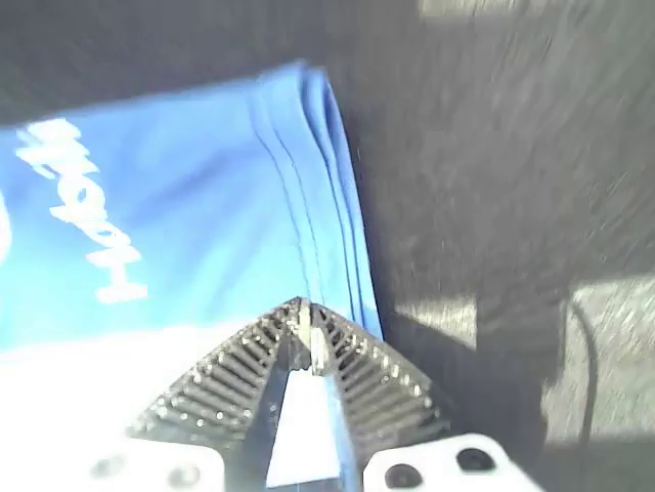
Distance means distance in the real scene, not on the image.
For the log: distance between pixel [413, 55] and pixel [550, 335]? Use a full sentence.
Pixel [413, 55] and pixel [550, 335] are 124mm apart.
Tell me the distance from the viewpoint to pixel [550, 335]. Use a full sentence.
The estimated depth of pixel [550, 335] from the camera is 193mm.
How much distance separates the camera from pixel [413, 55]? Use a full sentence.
Pixel [413, 55] appears at a camera distance of 163mm.
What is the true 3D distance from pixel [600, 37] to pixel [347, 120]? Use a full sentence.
A string stretched from pixel [600, 37] to pixel [347, 120] would measure 89mm.
